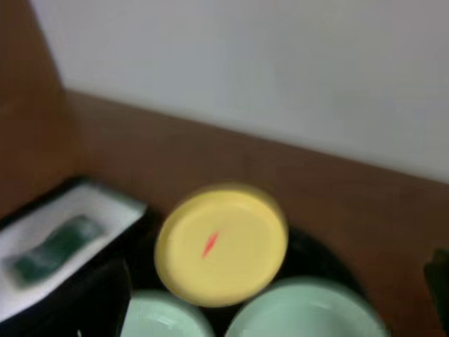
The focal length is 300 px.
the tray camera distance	45.2 cm
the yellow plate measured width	19.5 cm
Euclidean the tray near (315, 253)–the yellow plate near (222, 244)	13.9 cm
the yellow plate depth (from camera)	44.7 cm
